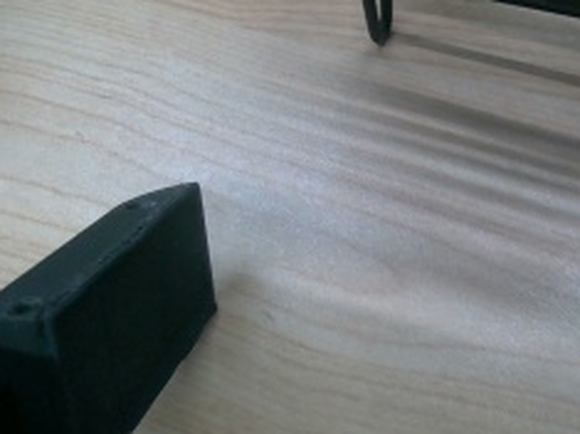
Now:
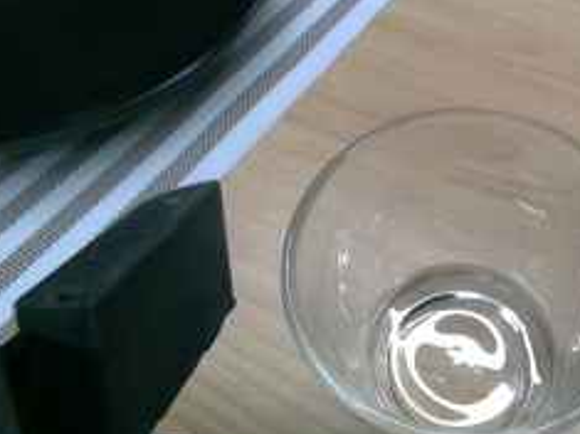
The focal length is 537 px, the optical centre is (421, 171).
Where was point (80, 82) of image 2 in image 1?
out of view
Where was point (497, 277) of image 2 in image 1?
out of view
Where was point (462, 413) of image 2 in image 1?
out of view
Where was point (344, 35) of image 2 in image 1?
out of view
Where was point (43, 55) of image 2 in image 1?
out of view
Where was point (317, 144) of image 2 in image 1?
out of view
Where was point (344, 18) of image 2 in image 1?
out of view
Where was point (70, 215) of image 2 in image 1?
out of view
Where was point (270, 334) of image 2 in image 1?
out of view
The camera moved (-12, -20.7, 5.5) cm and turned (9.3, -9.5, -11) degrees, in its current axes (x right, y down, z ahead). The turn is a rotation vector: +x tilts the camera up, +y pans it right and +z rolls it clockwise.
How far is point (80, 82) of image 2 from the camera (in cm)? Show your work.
Match in image 1: out of view, so can't triangulate
Depth by eye ~ 25.0 cm
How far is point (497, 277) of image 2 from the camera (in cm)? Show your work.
Match in image 1: out of view, so can't triangulate
Depth by eye ~ 17.9 cm
